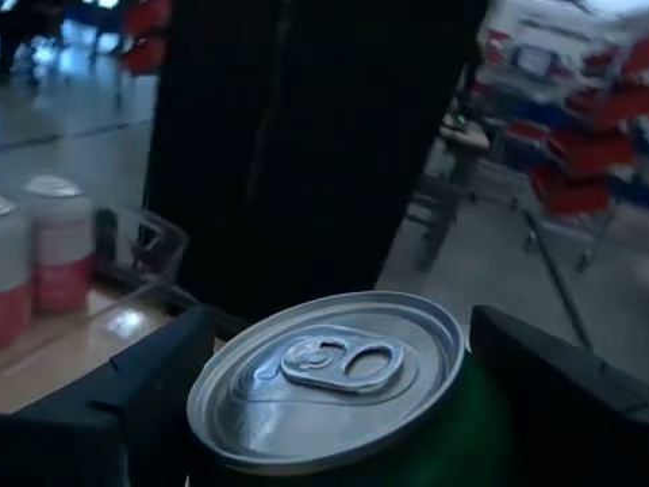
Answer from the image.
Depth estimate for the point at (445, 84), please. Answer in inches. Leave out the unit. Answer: 47.4
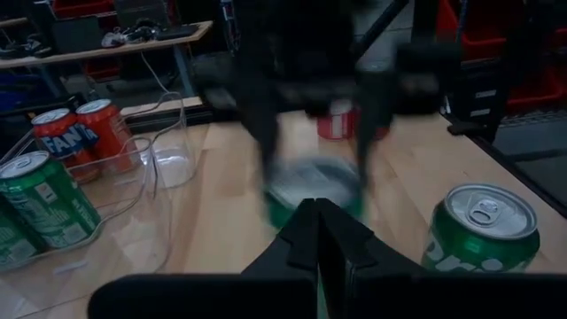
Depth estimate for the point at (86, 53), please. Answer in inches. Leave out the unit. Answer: 90.9
